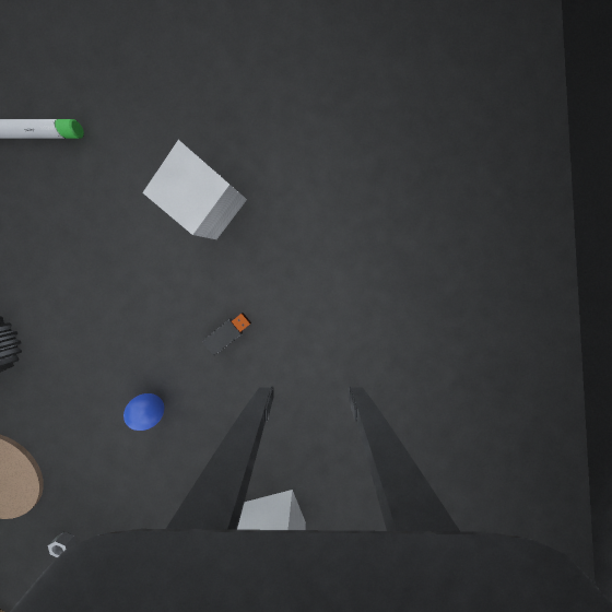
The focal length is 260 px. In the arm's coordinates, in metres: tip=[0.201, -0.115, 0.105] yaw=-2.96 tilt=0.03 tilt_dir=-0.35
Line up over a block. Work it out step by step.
Block: pixel (193, 193)
Going straight down, the gripper lands at: (313, 341)
Error right in the picture: about -0.078 m
Error up in the picture: about 0.113 m
Picture right, in the arm's axes = (cos(yaw), sin(yaw)) = (cos(-2.96), sin(-2.96)) = (-0.984, -0.181)
Picture up, in the arm's axes = (-sin(yaw), cos(yaw)) = (0.181, -0.984)
Move = error right * picture right + error up * picture up = -0.078 * (-0.984, -0.181) + 0.113 * (0.181, -0.984) = (0.097, -0.097) m
New position = tip + move = (0.201, -0.115) + (0.097, -0.097) = (0.298, -0.212) m
Length of the move = sqrt(0.097^2 + (-0.097)^2) = 0.137 m
Lined up to begin with (within 0.02 m)? 0.137 >= 0.02, so no
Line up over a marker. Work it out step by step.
Marker: pixel (40, 129)
Going straight down, the gripper lands at: (313, 341)
Error right in the picture: about -0.206 m
Error up in the picture: about 0.168 m
Picture right, in the arm's axes = (cos(yaw), sin(yaw)) = (cos(-2.96), sin(-2.96)) = (-0.984, -0.181)
Picture up, in the arm's axes = (-sin(yaw), cos(yaw)) = (0.181, -0.984)
Move = error right * picture right + error up * picture up = -0.206 * (-0.984, -0.181) + 0.168 * (0.181, -0.984) = (0.233, -0.128) m
New position = tip + move = (0.201, -0.115) + (0.233, -0.128) = (0.434, -0.243) m
Length of the move = sqrt(0.233^2 + (-0.128)^2) = 0.266 m
Lined up to begin with (within 0.02 m)? 0.266 >= 0.02, so no
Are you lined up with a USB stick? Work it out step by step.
USB stick: pixel (226, 333)
Going straight down, the gripper lands at: (313, 341)
Error right in the picture: about -0.074 m
Error up in the picture: about 0.007 m
Picture right, in the arm's axes = (cos(yaw), sin(yaw)) = (cos(-2.96), sin(-2.96)) = (-0.984, -0.181)
Picture up, in the arm's axes = (-sin(yaw), cos(yaw)) = (0.181, -0.984)
Move = error right * picture right + error up * picture up = -0.074 * (-0.984, -0.181) + 0.007 * (0.181, -0.984) = (0.074, 0.007) m
New position = tip + move = (0.201, -0.115) + (0.074, 0.007) = (0.275, -0.108) m
Length of the move = sqrt(0.074^2 + 0.007^2) = 0.074 m
Lined up (within 0.02 m)? 0.074 >= 0.02, so no
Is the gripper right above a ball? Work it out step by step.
Ball: pixel (143, 412)
Going straight down, the gripper lands at: (313, 341)
Error right in the picture: about -0.142 m
Error up in the picture: about -0.055 m
Picture right, in the arm's axes = (cos(yaw), sin(yaw)) = (cos(-2.96), sin(-2.96)) = (-0.984, -0.181)
Picture up, in the arm's axes = (-sin(yaw), cos(yaw)) = (0.181, -0.984)
Move = error right * picture right + error up * picture up = -0.142 * (-0.984, -0.181) + (-0.055) * (0.181, -0.984) = (0.130, 0.080) m
New position = tip + move = (0.201, -0.115) + (0.130, 0.080) = (0.331, -0.035) m
Length of the move = sqrt(0.130^2 + 0.080^2) = 0.153 m
Lined up (within 0.02 m)? 0.153 >= 0.02, so no
